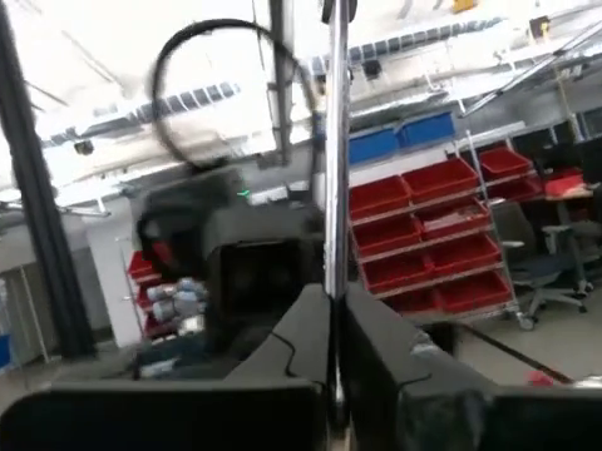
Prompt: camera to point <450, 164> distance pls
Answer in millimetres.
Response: 3506 mm

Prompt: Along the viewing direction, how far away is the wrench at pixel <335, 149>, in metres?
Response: 0.093 m

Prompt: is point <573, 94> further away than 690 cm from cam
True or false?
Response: False

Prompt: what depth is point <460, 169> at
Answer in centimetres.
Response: 349.6 cm

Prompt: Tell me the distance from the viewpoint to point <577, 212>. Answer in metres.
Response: 3.662 m

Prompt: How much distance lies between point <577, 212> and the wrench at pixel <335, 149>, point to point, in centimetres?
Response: 434.9 cm

